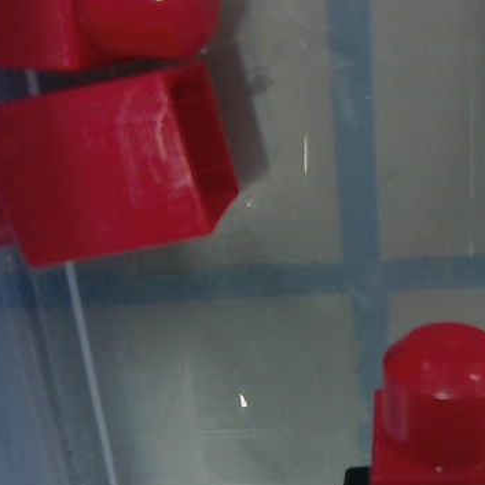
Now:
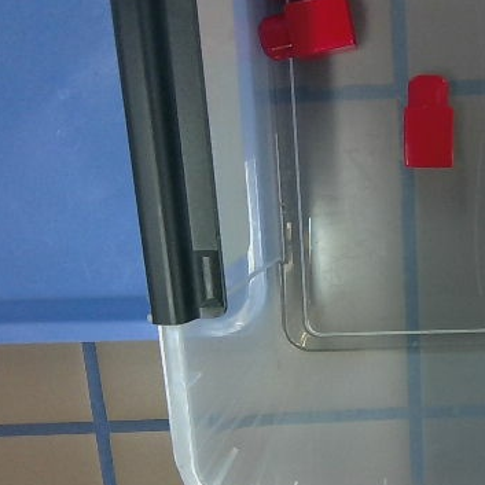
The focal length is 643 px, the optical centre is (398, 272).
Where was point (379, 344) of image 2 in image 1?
out of view
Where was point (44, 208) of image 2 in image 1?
out of view
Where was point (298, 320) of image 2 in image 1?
out of view
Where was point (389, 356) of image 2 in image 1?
out of view
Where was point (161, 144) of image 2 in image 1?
out of view
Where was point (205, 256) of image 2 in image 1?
out of view
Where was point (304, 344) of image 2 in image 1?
out of view
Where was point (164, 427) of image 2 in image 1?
out of view
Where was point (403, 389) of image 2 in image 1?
out of view
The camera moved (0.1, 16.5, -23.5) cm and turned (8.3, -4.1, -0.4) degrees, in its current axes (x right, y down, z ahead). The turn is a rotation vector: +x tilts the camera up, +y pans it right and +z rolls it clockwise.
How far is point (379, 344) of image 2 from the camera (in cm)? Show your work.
Same point in image 1: out of view, so can't triangulate
Estimated depth ~ 47.6 cm
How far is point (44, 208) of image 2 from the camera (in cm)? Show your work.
Same point in image 1: out of view, so can't triangulate
Estimated depth ~ 45.0 cm
